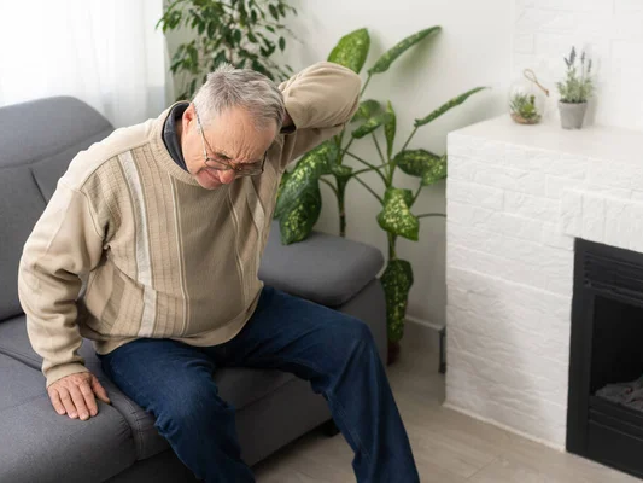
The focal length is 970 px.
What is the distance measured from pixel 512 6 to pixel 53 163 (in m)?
1.28

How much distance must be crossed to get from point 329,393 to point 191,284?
389 mm

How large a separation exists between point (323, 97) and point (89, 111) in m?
0.93

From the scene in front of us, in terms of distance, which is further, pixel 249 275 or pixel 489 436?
pixel 489 436

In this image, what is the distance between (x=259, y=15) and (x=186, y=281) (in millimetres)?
1397

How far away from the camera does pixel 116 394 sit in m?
2.06

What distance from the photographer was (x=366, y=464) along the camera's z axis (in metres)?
2.11

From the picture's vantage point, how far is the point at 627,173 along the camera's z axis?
7.12ft

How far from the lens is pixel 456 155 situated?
2.49 m

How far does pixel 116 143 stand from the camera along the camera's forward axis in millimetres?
1974

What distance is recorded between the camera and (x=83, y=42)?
116 inches

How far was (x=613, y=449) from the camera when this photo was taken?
2.43 meters

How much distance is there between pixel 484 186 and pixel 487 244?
157 mm

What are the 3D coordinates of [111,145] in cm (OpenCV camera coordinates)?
(-43, -20, 197)

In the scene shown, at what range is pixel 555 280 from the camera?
2.39m

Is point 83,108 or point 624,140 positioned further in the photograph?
point 83,108

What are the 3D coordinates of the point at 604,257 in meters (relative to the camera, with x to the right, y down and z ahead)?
(0.67, 0.04, 2.27)

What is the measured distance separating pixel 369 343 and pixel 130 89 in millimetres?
1402

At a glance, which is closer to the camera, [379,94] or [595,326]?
[595,326]

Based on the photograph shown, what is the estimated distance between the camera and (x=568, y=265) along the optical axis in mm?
2354

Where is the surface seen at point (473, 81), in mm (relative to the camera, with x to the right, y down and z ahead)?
(428, -450, 2724)
